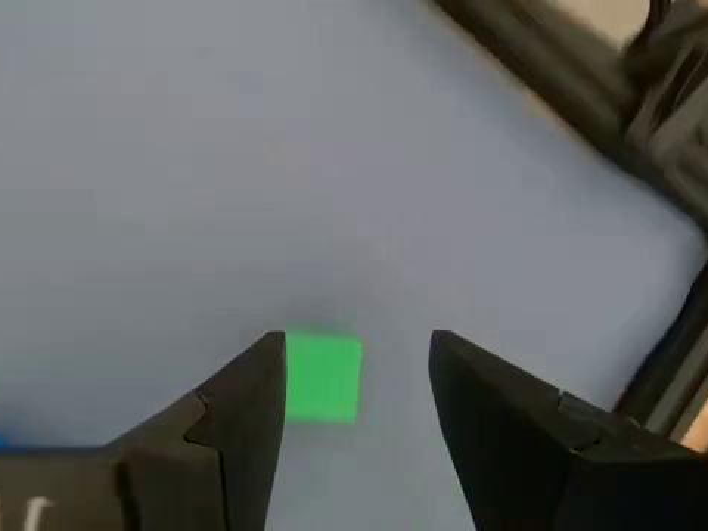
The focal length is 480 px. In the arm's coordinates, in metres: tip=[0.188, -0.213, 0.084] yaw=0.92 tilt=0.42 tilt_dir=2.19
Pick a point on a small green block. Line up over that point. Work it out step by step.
Small green block: pixel (322, 375)
Going straight down, the gripper lands at: (311, 323)
Gap right in the picture ≈ 0.000 m
Gap up in the picture ≈ -0.014 m
Picture right, in the arm's axes = (cos(yaw), sin(yaw)) = (cos(0.92), sin(0.92)) = (0.606, 0.796)
Picture up, in the arm's axes = (-sin(yaw), cos(yaw)) = (-0.796, 0.606)
Move = gap right × picture right + gap up × picture up = 0.000 × (0.606, 0.796) + (-0.014) × (-0.796, 0.606) = (0.011, -0.008) m
New position = tip + move = (0.188, -0.213) + (0.011, -0.008) = (0.199, -0.221) m
Distance to move = √(0.011² + (-0.008)²) = 0.014 m
Lined up before the move (within 0.02 m)? 0.014 < 0.02, so yes
